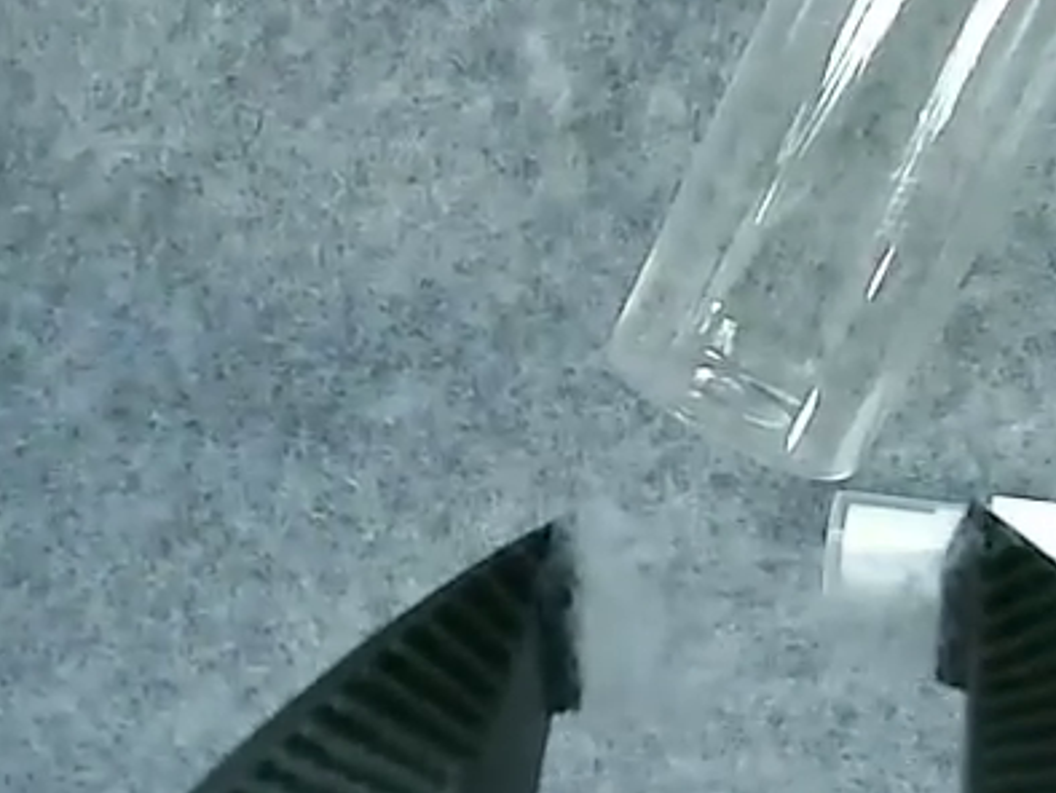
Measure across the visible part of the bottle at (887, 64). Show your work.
True size ≈ 4.4 cm
Opposite edges: (766, 5), (1023, 132)
Apparent size = √((1023 − 766)² + (132 − 5)²) = 287 px
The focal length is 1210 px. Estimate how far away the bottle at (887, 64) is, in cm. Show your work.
Depth = focal length × true size ÷ apparent size = 1210 × 4.4 ÷ 287 = 18.6 cm
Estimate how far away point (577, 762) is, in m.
0.220
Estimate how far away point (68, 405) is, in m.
0.224
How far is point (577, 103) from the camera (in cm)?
19.5
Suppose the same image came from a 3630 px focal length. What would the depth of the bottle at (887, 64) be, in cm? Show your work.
Depth = focal length × true size ÷ apparent size = 3630 × 4.4 ÷ 287 = 55.7 cm
